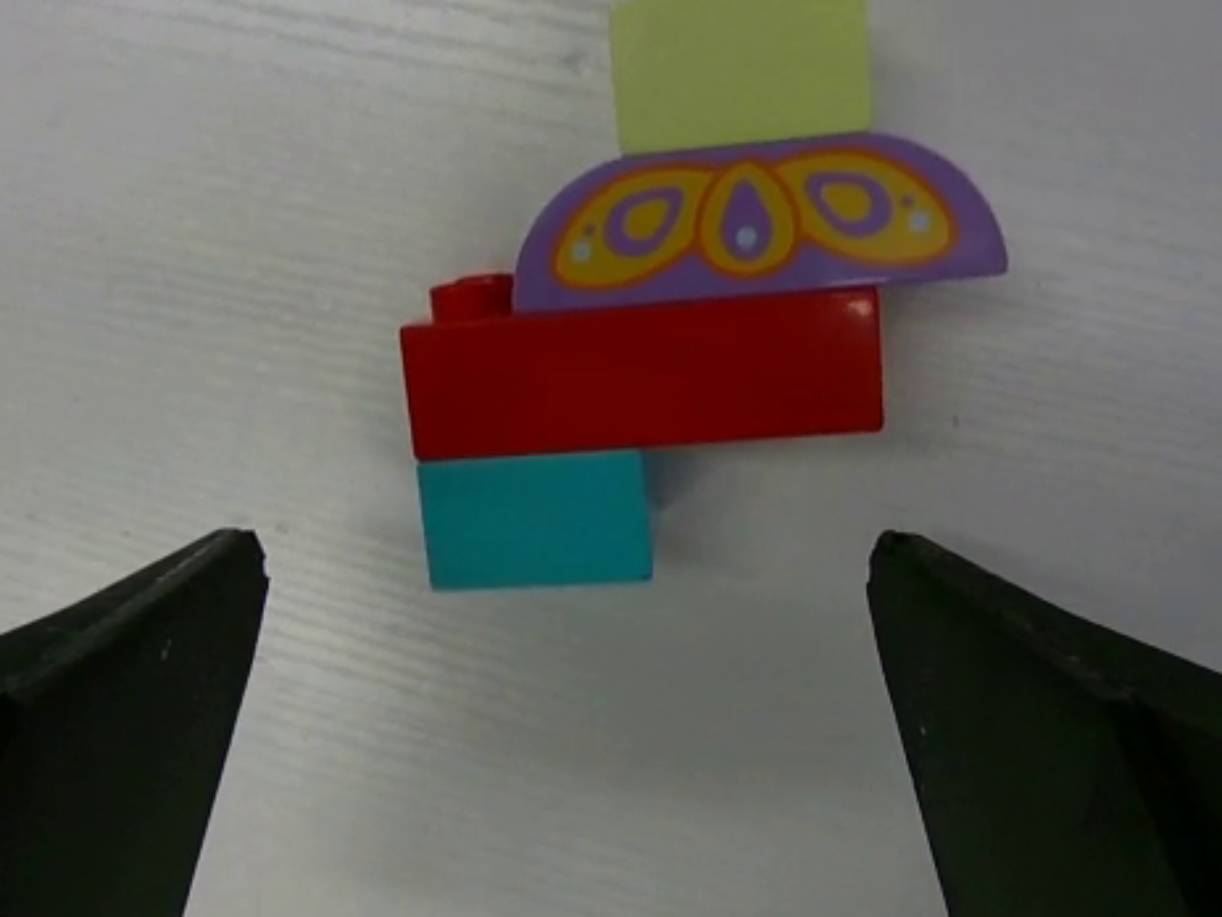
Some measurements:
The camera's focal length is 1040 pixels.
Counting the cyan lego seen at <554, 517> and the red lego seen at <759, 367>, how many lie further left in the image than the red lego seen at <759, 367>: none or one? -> One.
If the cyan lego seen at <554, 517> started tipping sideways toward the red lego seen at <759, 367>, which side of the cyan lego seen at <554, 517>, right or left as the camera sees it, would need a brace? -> Right.
